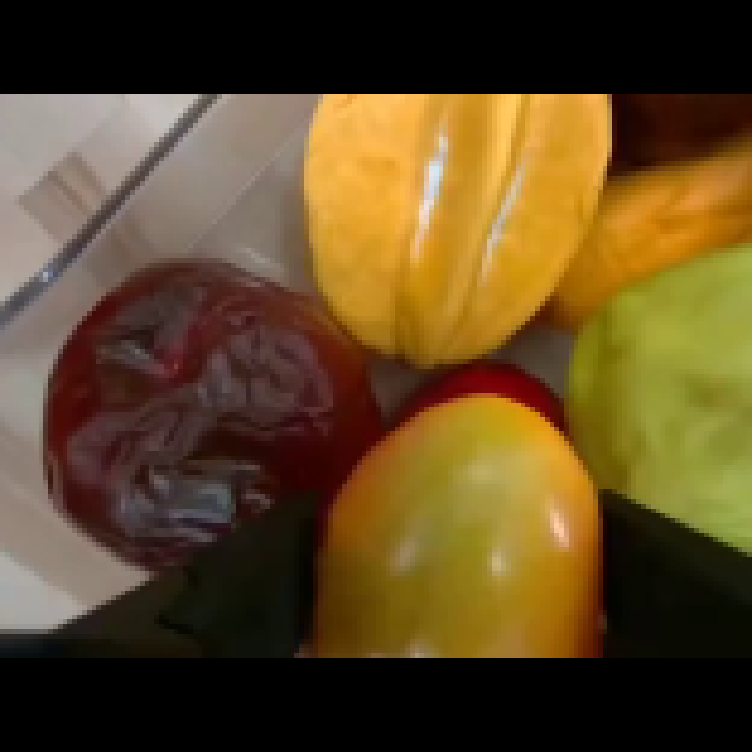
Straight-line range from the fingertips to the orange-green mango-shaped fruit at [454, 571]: 1.0 in.
